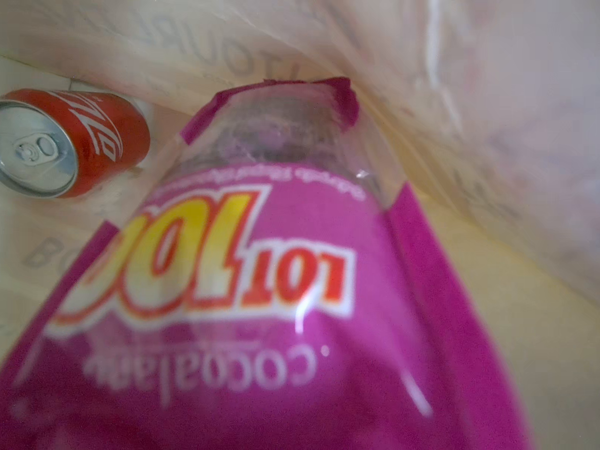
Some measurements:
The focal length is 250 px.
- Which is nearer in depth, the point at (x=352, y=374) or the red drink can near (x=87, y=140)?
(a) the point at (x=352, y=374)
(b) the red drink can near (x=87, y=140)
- a
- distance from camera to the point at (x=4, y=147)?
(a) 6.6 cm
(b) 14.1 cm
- b
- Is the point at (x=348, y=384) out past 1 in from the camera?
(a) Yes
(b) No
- a
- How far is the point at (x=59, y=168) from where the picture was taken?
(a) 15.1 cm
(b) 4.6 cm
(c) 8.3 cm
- a
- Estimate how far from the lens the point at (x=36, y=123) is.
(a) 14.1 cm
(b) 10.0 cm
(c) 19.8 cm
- a
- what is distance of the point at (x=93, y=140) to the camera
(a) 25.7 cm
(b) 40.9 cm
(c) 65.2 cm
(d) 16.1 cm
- d
